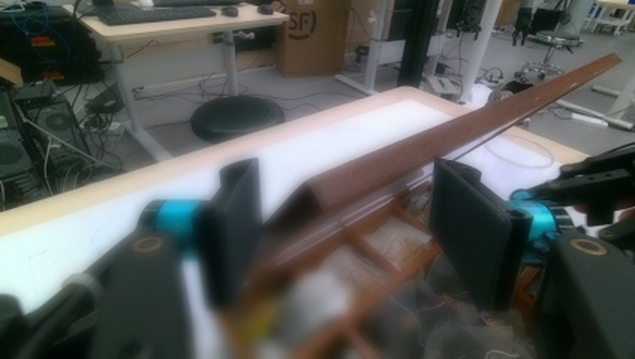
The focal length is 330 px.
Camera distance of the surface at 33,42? Approximately 2.07 m
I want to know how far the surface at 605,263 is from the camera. Approximately 0.06 m
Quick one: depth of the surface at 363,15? Approximately 2.68 m
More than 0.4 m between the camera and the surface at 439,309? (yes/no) No
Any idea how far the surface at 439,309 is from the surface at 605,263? Approximately 0.20 m
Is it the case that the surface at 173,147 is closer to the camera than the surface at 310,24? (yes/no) Yes
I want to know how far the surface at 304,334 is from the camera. Approximately 0.22 m
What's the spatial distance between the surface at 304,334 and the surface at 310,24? Approximately 2.57 m
